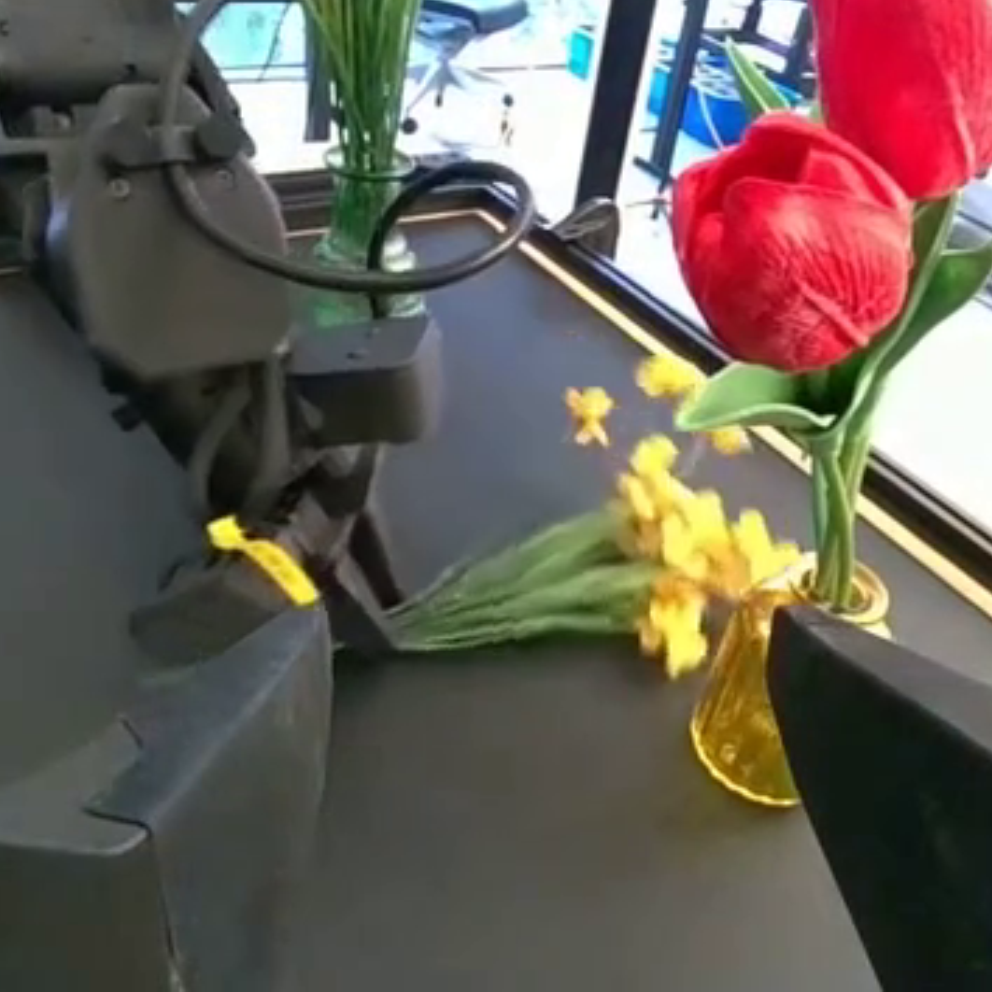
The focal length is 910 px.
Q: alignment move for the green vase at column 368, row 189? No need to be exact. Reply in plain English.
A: 79 mm to the left and 35 mm up, then it's aligned.
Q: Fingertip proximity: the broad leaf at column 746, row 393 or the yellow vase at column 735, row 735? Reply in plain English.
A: It's the broad leaf that's closer.
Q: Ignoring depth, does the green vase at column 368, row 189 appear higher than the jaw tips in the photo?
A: Yes.
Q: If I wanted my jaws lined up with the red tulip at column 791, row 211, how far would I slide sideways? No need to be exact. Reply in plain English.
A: About 31 mm to the right, I think.
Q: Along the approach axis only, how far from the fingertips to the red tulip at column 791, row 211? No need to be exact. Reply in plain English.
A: 36 mm from the fingertips.
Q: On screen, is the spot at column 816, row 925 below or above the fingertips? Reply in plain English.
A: In the picture, the spot at column 816, row 925 is below the fingertips.
